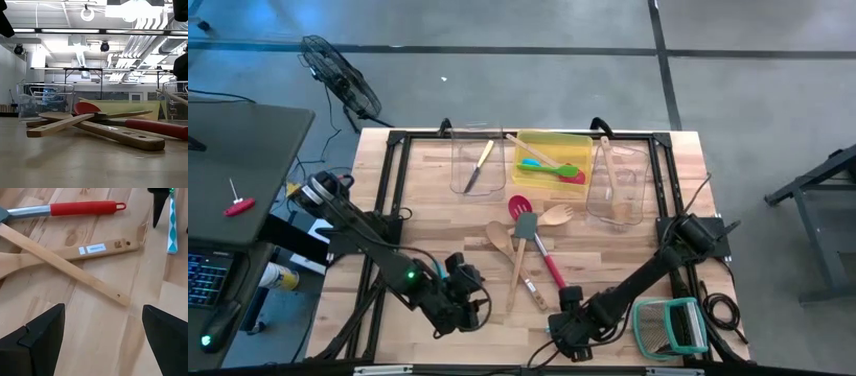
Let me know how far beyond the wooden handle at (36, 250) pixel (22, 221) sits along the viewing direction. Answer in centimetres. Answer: Roughly 4.2 cm.
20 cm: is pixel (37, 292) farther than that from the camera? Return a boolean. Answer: True
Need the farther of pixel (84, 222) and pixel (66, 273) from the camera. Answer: Pixel (84, 222).
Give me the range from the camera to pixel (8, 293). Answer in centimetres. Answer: Roughly 23.7 cm.
